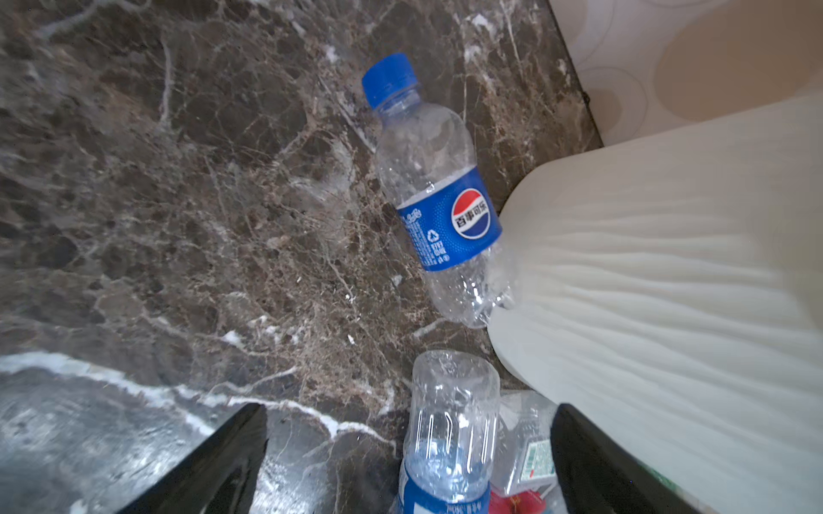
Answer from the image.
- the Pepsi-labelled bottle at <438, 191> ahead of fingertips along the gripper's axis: 9 cm
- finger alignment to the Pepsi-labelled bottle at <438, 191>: right by 2 cm and up by 5 cm
